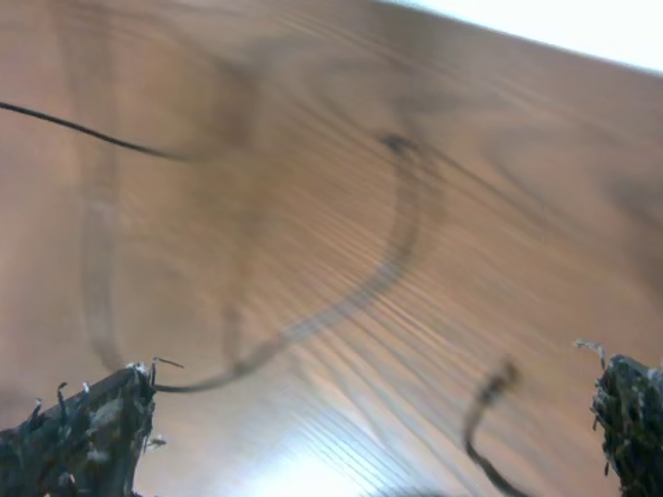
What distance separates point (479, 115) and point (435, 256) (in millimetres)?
130

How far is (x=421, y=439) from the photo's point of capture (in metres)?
0.315

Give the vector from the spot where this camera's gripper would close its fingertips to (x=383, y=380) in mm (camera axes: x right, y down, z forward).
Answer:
(34, 66, 245)

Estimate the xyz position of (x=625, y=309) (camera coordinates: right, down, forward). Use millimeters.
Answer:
(198, 41, 288)

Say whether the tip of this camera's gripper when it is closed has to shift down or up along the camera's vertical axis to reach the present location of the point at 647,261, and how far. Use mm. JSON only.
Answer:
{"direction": "up", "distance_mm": 25}

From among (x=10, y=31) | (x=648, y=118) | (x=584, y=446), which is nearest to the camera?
(x=584, y=446)

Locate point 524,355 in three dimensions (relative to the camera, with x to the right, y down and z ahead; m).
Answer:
(0.135, 0.075, 0.305)

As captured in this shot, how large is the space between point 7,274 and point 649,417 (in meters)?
0.658

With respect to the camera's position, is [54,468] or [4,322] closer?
[54,468]

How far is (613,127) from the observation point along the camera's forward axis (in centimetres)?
32.6

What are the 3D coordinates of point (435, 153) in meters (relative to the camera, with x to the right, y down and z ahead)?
(0.090, -0.081, 0.380)

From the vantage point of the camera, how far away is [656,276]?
286mm

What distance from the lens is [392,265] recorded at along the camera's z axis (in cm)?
36.5

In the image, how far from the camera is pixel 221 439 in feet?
1.241

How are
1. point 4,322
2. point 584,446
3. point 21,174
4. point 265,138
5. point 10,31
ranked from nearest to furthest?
1. point 584,446
2. point 265,138
3. point 4,322
4. point 21,174
5. point 10,31

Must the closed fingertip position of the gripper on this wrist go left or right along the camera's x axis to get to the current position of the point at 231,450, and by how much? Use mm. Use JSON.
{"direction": "left", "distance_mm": 87}

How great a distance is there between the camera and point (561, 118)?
0.345 m

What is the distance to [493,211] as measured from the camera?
1.130 ft

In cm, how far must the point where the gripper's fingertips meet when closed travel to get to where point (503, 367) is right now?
24.7

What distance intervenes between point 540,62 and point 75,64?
616 mm

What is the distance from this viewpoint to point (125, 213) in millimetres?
512

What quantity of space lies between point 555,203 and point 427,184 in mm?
102

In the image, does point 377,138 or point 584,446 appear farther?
point 377,138

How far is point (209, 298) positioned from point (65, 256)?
0.217 metres

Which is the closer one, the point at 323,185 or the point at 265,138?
the point at 323,185

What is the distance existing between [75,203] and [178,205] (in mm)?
160

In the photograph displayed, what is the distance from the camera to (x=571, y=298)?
0.303 metres
